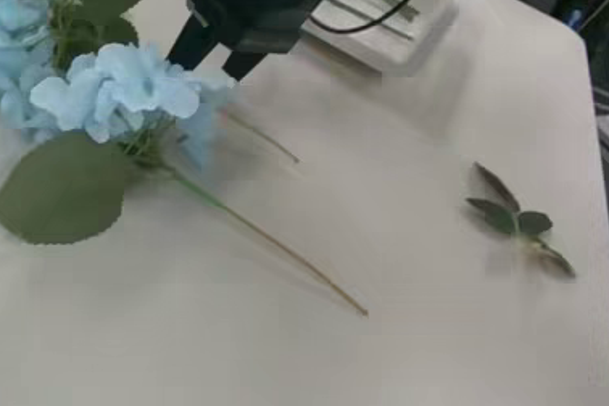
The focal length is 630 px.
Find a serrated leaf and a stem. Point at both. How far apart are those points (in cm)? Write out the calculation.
Serrated leaf: pixel (66, 189), depth ≈ 44.1 cm
Stem: pixel (195, 189), depth ≈ 51.7 cm
Difference across the image ≈ 8.4 cm
Depth difference = 51.7 − 44.1 = 7.6 cm
Distance = √(difference across the image² + depth difference²) = √(8.4² + 7.6²) = 11.3 cm
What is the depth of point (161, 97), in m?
0.434
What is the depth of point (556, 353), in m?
0.529
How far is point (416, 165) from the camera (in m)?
0.649
